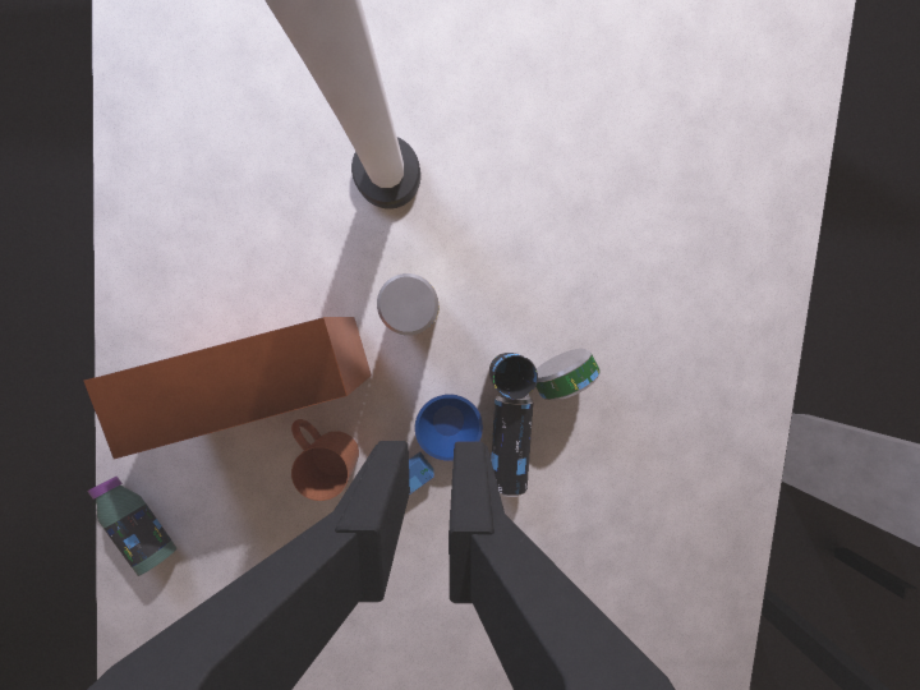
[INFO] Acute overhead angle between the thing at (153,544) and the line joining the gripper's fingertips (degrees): 61
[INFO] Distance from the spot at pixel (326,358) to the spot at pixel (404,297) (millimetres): 103
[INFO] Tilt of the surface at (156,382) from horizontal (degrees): 0
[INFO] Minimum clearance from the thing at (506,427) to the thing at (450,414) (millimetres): 17
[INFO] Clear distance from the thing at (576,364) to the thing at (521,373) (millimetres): 6
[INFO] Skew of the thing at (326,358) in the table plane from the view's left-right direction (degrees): 15
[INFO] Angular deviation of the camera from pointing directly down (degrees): 6
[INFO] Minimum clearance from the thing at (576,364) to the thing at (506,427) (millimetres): 12
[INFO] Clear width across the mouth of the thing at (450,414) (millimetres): 83
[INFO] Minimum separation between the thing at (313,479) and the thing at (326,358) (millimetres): 27
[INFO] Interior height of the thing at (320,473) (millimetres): 61
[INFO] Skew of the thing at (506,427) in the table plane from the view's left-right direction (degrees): 87
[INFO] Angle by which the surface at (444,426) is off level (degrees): 1
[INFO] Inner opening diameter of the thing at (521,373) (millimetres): 53
